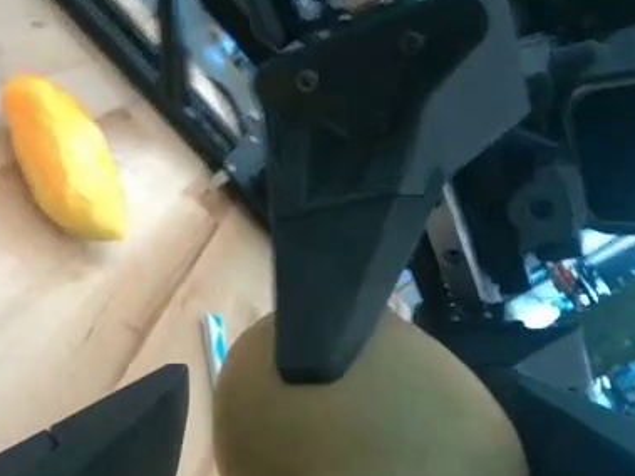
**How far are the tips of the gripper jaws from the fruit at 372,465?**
3.0 centimetres

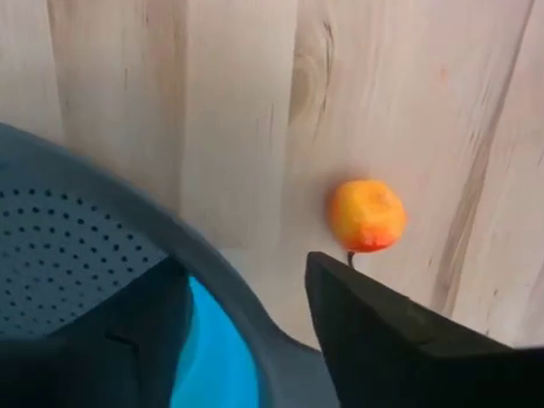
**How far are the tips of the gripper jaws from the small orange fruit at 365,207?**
6.5 centimetres

